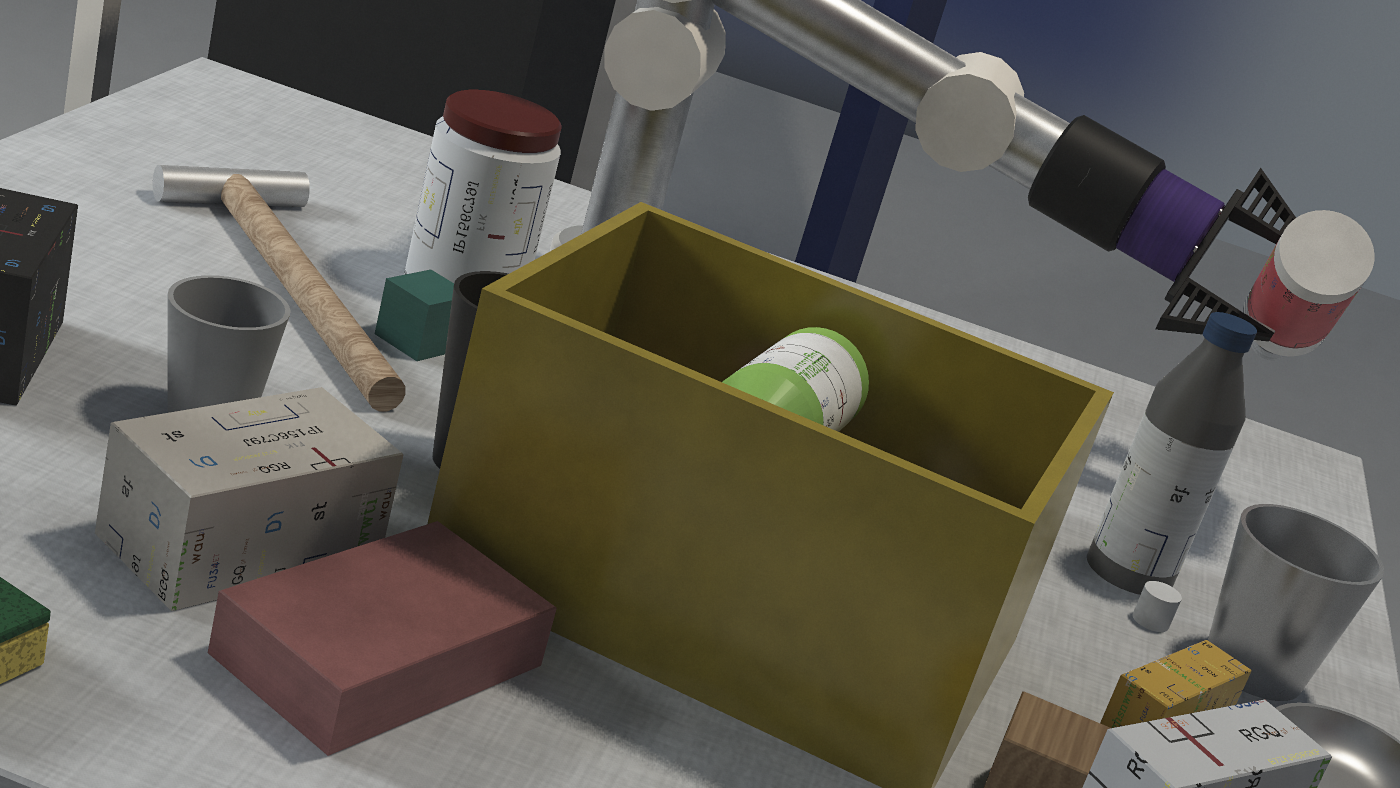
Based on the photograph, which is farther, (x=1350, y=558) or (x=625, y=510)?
(x=1350, y=558)

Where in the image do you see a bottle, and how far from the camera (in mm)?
[1309, 282], 1241 mm

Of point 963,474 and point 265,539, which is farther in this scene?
point 963,474

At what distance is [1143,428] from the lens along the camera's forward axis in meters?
1.208

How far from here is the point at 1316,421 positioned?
14.168 feet

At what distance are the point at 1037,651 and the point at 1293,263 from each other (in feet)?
1.067

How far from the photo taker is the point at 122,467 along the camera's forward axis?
95.4cm

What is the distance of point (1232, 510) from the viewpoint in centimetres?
138.8

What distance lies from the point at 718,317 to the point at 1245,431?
59.2cm

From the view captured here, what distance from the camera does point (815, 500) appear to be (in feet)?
3.050

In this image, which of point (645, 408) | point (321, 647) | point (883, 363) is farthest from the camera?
point (883, 363)

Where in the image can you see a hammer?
(287,262)

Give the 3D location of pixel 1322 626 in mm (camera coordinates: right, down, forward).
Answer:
(367, 137, 1120)

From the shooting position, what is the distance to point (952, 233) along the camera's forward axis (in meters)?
4.836

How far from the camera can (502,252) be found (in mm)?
1322

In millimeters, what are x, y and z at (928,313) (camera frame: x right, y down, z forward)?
(190, -67, 1584)

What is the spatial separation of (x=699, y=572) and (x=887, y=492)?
4.49 inches

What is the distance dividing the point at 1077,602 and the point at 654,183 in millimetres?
435

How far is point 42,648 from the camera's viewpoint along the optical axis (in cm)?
87.1
